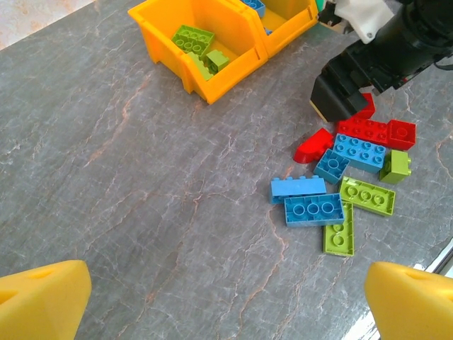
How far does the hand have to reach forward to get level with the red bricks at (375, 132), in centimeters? 29 cm
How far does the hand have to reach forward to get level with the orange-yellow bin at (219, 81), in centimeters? 34 cm
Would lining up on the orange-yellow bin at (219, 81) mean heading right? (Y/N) N
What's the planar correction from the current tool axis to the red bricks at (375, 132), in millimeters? right 199 mm and down 43 mm
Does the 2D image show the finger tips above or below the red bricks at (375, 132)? below
